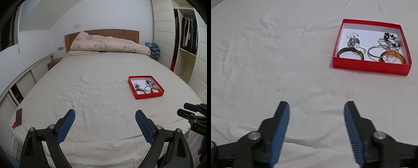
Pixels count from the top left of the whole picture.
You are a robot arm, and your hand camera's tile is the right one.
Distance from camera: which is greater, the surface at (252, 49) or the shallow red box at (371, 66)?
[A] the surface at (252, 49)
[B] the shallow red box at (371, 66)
[A]
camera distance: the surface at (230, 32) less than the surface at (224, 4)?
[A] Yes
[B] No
[A]
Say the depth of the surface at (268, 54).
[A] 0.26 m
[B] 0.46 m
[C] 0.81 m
[B]
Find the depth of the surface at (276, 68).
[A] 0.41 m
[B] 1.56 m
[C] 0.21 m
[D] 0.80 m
[A]
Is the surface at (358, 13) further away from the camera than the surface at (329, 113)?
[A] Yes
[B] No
[A]
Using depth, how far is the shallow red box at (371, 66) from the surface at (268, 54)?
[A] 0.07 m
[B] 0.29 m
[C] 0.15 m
[B]
